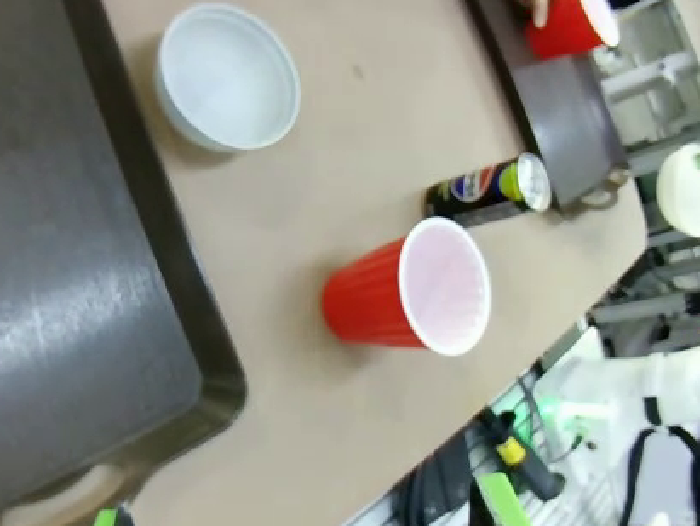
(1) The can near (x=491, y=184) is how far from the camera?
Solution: 540 mm
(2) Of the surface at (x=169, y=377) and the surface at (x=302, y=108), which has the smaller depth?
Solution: the surface at (x=169, y=377)
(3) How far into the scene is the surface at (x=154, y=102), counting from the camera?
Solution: 437 mm
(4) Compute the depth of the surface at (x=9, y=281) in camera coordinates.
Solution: 347 mm
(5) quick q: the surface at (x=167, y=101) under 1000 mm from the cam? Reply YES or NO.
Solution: YES
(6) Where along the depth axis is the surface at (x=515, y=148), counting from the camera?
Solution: 747 mm
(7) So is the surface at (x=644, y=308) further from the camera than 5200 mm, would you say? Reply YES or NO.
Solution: NO
